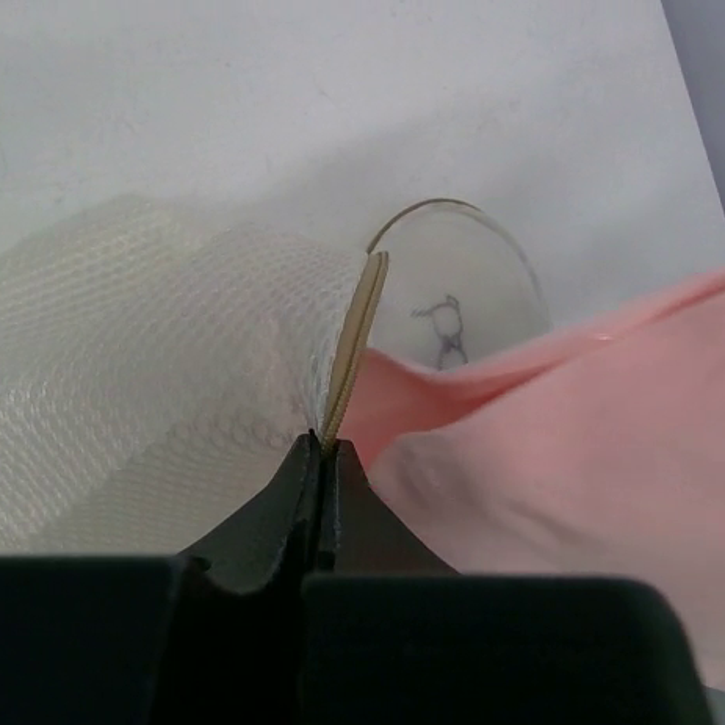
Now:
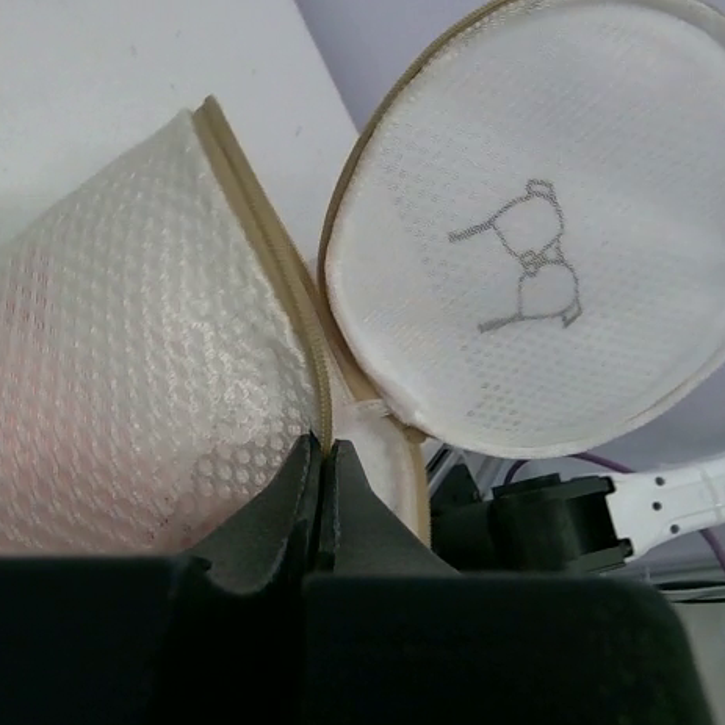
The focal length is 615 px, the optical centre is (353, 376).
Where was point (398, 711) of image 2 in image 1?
on the gripper
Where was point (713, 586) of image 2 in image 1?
out of view
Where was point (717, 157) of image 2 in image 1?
out of view
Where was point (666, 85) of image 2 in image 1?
out of view
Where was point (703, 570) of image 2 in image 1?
out of view
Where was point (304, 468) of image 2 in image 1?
on the gripper
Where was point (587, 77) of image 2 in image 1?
out of view
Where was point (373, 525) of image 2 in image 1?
on the gripper
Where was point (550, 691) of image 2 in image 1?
on the gripper
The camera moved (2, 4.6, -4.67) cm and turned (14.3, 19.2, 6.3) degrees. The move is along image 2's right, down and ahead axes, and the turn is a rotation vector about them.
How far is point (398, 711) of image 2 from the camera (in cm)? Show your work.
Match in image 1: it moves with the camera, so can't triangulate
Estimated depth ≈ 2.9 cm
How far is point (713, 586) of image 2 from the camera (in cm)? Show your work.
Match in image 1: out of view, so can't triangulate
Estimated depth ≈ 70.0 cm
